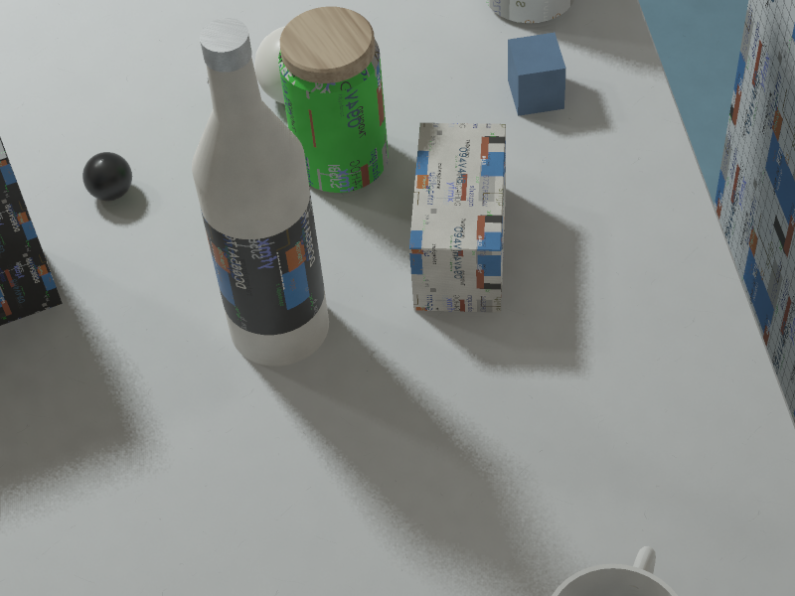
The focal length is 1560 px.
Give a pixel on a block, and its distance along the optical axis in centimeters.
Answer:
[536,74], 127.5 centimeters

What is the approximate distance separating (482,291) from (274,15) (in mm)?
383

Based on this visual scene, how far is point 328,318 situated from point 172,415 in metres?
0.139

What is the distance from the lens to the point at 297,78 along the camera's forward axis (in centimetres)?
117.6

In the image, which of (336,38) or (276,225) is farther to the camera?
(336,38)

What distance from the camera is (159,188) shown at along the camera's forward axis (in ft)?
4.210

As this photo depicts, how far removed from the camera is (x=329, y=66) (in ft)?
3.806

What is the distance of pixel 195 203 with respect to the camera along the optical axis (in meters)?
1.271

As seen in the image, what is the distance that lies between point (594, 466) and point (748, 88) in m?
1.043

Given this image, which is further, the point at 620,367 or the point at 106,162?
the point at 106,162

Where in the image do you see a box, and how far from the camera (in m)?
[458,218], 1.148 m

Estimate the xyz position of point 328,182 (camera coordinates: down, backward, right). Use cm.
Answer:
(-9.3, -125.3, -5.5)

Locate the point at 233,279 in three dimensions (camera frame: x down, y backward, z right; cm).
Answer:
(-1.3, -109.4, -11.5)

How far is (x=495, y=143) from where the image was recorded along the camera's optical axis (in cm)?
119.1

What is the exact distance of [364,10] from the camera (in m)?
1.399

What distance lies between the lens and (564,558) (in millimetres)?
1060

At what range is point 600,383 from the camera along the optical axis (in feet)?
3.755

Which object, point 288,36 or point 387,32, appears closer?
point 288,36

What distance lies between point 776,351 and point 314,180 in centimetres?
101.2
